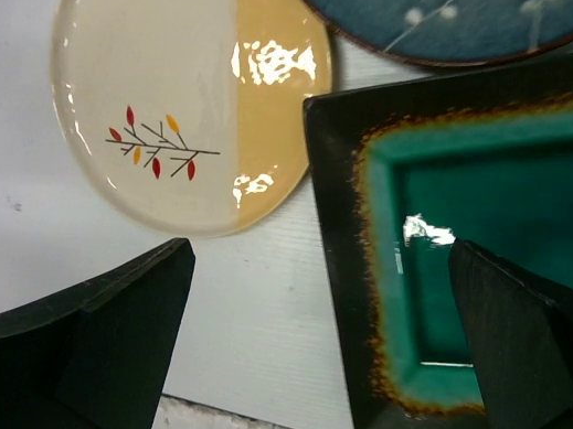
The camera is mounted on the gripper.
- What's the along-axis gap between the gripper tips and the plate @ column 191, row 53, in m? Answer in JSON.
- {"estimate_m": 0.167}
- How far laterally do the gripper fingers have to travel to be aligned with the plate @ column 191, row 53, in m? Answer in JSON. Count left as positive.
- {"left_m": 0.083}
